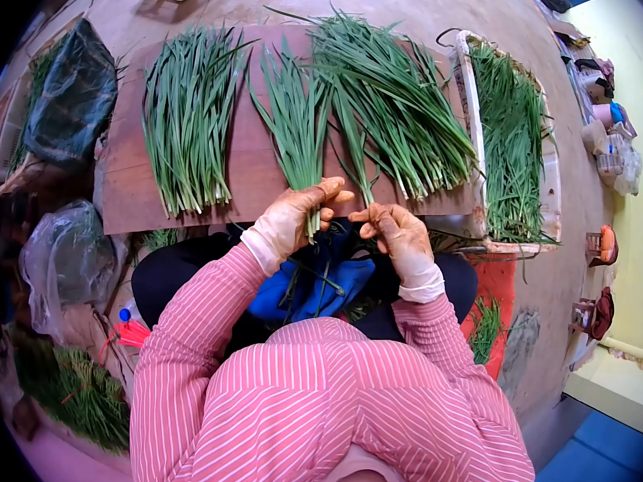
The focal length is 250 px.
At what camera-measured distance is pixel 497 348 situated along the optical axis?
0.969 m

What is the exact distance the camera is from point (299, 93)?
1.239 feet

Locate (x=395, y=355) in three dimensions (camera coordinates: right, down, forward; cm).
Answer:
(9.9, 15.7, 30.3)

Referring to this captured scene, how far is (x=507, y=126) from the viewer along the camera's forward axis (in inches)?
21.95

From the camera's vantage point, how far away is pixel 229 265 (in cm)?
27.7

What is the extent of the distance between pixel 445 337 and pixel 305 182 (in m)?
0.293

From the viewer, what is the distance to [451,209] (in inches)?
18.27

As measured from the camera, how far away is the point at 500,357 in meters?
0.946

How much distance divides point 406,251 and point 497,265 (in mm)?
972

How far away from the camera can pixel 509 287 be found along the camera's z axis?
0.954 metres

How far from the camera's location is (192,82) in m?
0.322

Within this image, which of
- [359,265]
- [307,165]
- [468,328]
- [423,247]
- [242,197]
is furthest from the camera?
[468,328]

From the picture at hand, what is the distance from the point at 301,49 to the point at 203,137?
268mm

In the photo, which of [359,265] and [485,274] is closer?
[359,265]

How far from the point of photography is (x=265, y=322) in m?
0.556

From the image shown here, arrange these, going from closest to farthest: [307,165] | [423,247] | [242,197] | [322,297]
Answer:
[423,247] → [307,165] → [242,197] → [322,297]

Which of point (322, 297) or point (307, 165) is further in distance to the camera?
point (322, 297)

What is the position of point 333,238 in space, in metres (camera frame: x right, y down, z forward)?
(0.031, -0.006, 0.662)

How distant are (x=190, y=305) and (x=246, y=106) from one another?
0.333m

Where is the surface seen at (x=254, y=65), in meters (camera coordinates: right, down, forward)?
(-0.134, -0.330, 0.373)

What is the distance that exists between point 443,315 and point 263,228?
0.257 metres

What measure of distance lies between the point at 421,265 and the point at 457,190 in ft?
0.909

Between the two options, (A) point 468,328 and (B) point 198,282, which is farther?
(A) point 468,328
